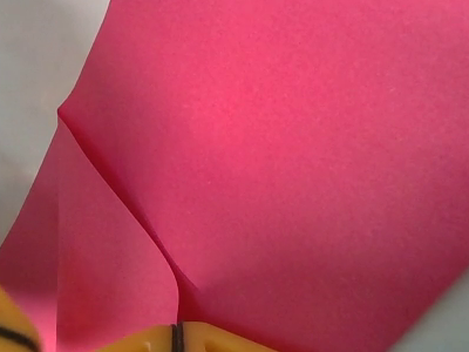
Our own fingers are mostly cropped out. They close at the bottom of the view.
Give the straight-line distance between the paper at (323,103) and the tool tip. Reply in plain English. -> The gap is 5.5cm.
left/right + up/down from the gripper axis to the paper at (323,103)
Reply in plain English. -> It's 2.4cm right and 4.9cm up in the gripper's frame.
